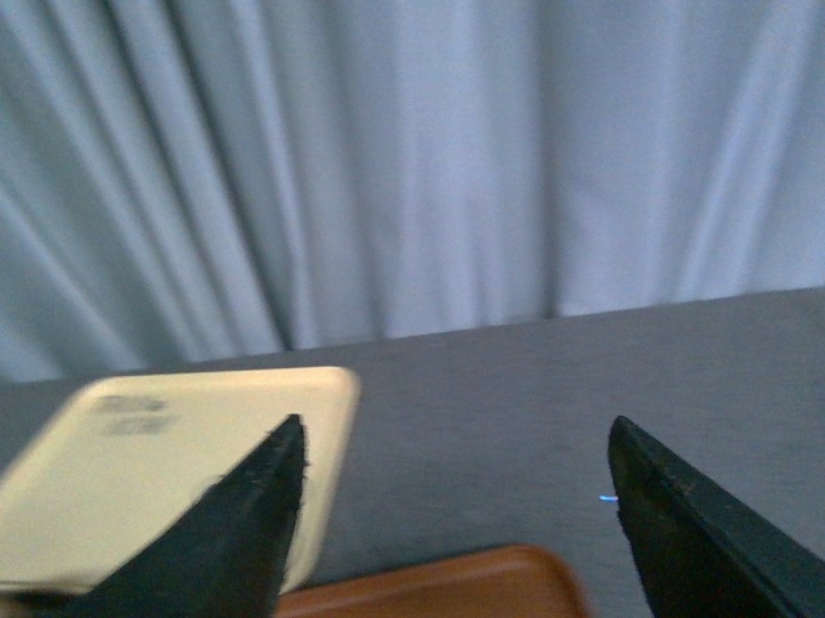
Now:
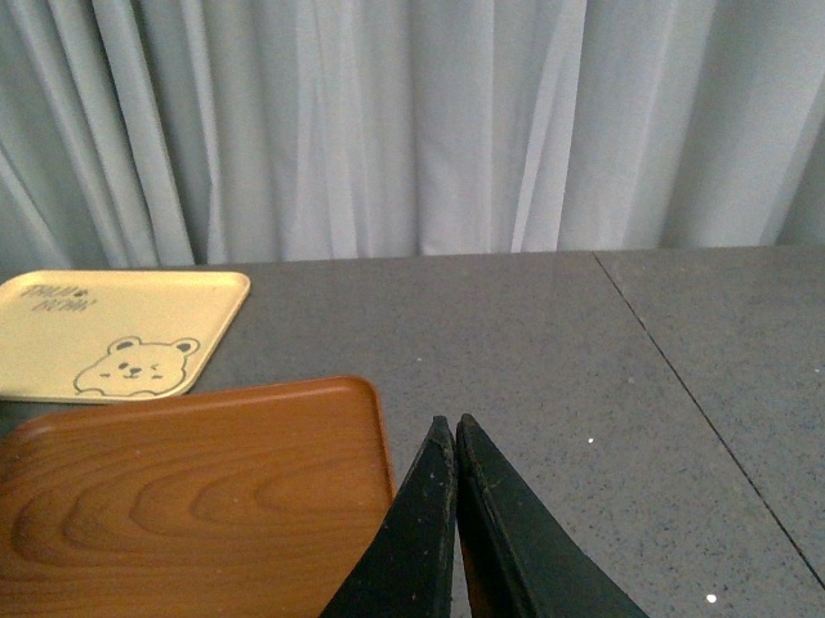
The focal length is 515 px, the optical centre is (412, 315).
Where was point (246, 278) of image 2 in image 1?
[351, 373]
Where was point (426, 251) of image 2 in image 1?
[565, 311]
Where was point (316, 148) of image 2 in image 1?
[426, 205]
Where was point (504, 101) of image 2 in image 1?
[682, 114]
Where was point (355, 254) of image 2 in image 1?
[474, 321]
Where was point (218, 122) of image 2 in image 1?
[300, 188]
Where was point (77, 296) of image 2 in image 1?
[156, 411]
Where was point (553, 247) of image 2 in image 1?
[735, 290]
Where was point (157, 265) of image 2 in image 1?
[239, 356]
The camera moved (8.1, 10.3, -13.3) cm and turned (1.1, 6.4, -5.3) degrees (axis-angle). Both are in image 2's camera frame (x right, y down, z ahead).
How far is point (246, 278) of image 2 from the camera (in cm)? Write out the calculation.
In image 1: (351, 373)
Lens distortion: small
Without the rotation = (351, 373) rotated by (-1.1, -6.4, 5.3) degrees = (286, 376)
Parallax in y = 376 - 278 = 98 px
Pixels from centre = 376 - 315 = 61 px
Depth = (focal length * move down - pixels from centre * move ahead) / parallax = (515 * 10.3 - 61 * (-13.3)) / 98 = (5304.5 - (-811.3)) / 98 = 6115.8 / 98 = 62.4 cm
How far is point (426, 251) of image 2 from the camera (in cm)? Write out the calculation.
In image 1: (565, 311)
Lens distortion: small
Without the rotation = (565, 311) rotated by (-1.1, -6.4, 5.3) degrees = (504, 332)
Parallax in y = 332 - 251 = 81 px
Pixels from centre = 332 - 315 = 17 px
Depth = (focal length * move down - pixels from centre * move ahead) / parallax = (515 * 10.3 - 17 * (-13.3)) / 81 = (5304.5 - (-226.1)) / 81 = 5530.6 / 81 = 68.3 cm
